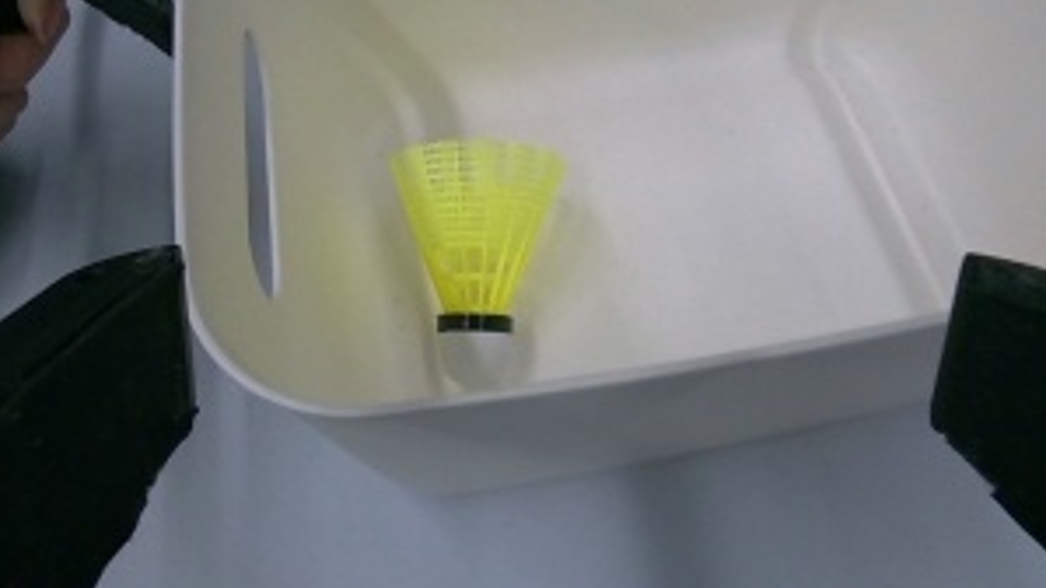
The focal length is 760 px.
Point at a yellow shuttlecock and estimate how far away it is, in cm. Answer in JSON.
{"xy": [477, 183], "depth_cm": 25.5}
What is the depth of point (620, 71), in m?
0.33
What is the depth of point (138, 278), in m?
0.07
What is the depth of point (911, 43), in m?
0.30
